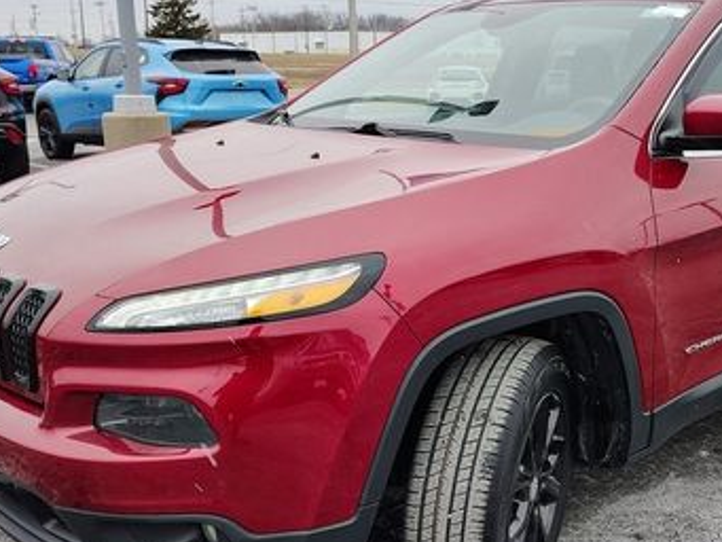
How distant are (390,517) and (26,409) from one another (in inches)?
41.8

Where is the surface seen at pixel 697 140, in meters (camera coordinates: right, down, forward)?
(0.91, -0.35, 2.53)

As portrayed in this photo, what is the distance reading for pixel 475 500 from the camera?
82.9 inches

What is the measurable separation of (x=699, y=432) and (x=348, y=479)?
207 cm

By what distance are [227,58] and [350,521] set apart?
9.55 meters

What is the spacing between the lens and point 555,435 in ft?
7.92

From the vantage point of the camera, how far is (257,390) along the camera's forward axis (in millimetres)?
1883

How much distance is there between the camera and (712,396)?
2.80m

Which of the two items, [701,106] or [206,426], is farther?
[701,106]

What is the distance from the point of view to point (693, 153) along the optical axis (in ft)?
8.63

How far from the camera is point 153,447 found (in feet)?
6.38

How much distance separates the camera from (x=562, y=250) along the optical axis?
2264mm

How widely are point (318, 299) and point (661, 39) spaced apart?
150cm

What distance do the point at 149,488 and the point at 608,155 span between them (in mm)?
1381

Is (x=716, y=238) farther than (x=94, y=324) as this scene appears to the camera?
Yes

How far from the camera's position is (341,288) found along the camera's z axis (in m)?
1.96

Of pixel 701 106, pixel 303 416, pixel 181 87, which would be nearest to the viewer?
pixel 303 416

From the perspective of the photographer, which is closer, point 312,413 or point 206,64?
point 312,413

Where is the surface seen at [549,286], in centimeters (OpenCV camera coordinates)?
(44, 4, 224)

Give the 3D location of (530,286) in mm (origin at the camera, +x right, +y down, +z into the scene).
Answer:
(392, 37, 2205)

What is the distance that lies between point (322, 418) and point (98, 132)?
35.4ft

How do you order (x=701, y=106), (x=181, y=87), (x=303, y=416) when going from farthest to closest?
(x=181, y=87) → (x=701, y=106) → (x=303, y=416)

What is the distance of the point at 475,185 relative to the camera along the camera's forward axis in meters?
2.24
